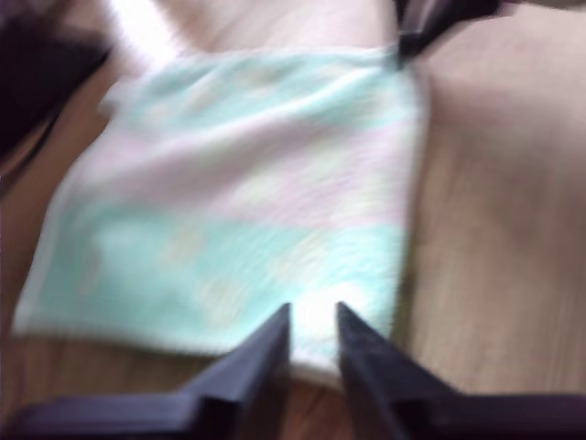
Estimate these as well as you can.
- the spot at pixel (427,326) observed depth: 20 centimeters
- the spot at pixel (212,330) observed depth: 23 centimeters
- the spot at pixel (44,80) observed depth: 39 centimeters
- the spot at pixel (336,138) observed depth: 28 centimeters
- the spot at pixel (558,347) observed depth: 19 centimeters
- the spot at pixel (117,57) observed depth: 40 centimeters
